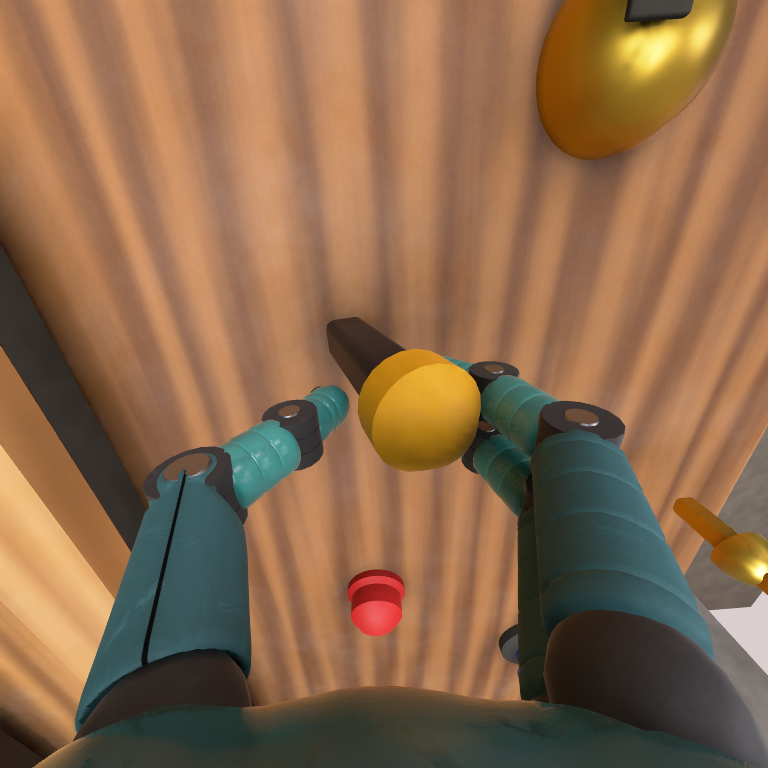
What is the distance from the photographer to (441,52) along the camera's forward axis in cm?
12.9

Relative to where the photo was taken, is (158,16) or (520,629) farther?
(158,16)

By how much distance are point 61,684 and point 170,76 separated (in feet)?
1.35

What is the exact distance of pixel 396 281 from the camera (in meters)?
0.17

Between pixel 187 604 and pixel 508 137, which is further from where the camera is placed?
pixel 508 137

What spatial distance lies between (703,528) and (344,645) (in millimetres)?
330

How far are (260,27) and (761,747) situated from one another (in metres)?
0.22

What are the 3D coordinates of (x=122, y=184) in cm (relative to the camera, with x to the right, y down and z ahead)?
(-12.3, -9.4, 14.4)

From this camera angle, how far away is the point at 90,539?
0.16 metres

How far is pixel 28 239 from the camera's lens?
0.15 meters

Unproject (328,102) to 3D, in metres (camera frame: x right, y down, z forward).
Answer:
(-0.024, -0.124, 0.134)

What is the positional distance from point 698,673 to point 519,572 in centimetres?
4.3

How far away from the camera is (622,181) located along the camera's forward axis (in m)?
0.15

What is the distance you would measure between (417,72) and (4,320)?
1.112ft

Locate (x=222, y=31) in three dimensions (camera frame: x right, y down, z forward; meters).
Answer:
(-0.065, -0.143, 0.123)

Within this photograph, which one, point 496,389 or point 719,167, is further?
point 719,167

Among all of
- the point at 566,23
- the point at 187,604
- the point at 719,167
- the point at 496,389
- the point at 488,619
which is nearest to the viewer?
the point at 187,604

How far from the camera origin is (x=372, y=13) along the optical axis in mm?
123

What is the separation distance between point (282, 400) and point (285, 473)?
0.11 m

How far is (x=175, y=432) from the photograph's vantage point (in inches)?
7.97

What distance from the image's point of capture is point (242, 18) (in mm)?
122

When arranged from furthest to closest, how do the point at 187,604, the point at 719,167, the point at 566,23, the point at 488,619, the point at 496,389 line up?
the point at 488,619 → the point at 719,167 → the point at 566,23 → the point at 496,389 → the point at 187,604

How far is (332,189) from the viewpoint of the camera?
148 mm
